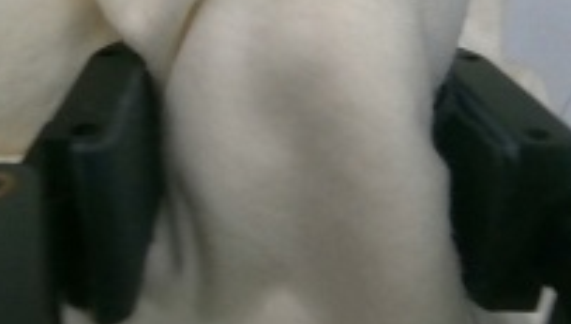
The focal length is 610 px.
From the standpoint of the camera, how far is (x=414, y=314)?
83 millimetres

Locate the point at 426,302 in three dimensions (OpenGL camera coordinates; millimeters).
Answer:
(19, -19, -84)

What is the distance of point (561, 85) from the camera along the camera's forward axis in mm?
135

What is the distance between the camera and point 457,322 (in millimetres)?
86

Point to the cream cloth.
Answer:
(308, 21)

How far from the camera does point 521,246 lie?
8.4 cm

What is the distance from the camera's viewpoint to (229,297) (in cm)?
9.4

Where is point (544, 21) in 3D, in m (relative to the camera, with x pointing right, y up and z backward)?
(0.056, 0.031, -0.137)

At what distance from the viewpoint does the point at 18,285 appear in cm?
6.1

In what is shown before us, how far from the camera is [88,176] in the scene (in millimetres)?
77

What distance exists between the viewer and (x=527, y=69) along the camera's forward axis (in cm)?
13.2
